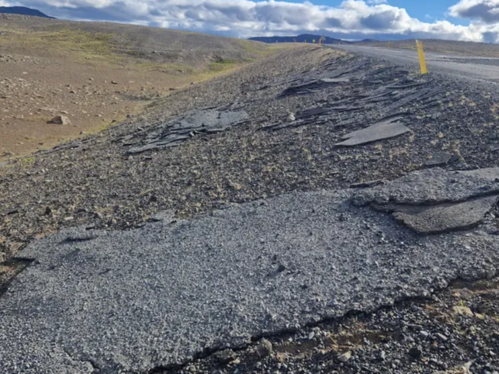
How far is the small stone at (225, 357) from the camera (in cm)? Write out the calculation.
Endpoints: (215, 360), (236, 353)
Real span ≈ 18.0 cm
Span in the image = √((236 − 215)² + (360 − 353)²) = 22 px
Focal length ≈ 460 px
Distance = focal length × real span / span in the image = 460 × 18.0 / 22 = 376.4 cm
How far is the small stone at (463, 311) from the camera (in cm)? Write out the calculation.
Endpoints: (452, 309), (472, 312)
Real span ≈ 16.1 cm
Span in the image = √((472 − 452)² + (312 − 309)²) = 20 px
Distance = focal length × real span / span in the image = 460 × 16.1 / 20 = 370.3 cm
